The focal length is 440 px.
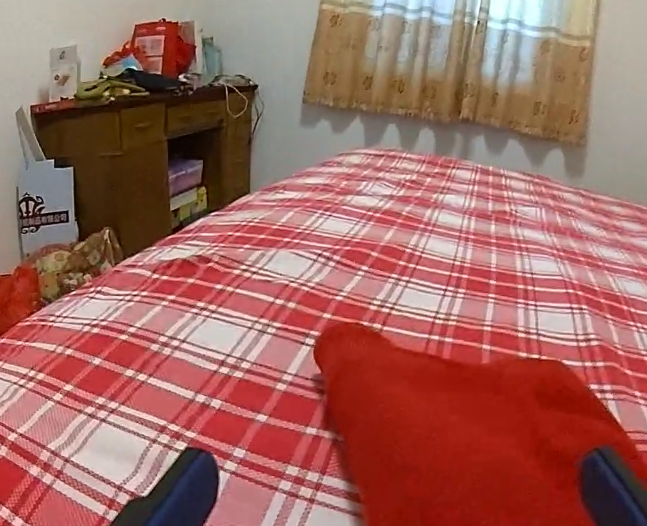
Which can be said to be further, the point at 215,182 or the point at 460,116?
the point at 215,182

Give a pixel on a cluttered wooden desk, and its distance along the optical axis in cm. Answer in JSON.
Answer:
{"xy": [145, 151], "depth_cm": 165.0}

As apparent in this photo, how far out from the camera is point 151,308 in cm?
42.9

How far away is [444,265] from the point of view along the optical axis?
1.890 feet

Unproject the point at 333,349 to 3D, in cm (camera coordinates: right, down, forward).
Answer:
(0.7, 6.6, 33.1)

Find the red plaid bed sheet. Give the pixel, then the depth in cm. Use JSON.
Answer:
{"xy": [480, 266], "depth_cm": 58.4}

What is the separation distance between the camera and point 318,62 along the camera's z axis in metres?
2.179

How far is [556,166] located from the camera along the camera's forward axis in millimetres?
1989

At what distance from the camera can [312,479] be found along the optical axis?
0.250 m

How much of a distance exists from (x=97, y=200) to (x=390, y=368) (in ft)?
5.486

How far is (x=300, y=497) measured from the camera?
0.776 ft

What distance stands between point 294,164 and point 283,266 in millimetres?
2036

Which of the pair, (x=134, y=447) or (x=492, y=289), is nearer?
(x=134, y=447)

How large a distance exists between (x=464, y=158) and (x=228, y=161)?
1235mm

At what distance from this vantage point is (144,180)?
169.2cm

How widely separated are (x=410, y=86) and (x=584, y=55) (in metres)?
0.901

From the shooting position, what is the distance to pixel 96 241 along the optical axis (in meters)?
1.550

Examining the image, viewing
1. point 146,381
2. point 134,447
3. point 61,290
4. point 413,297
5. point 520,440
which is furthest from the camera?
point 61,290

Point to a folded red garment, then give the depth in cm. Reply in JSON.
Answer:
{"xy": [480, 517], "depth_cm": 18.4}

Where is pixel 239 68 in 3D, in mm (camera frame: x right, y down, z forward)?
(-523, -1150, 2376)
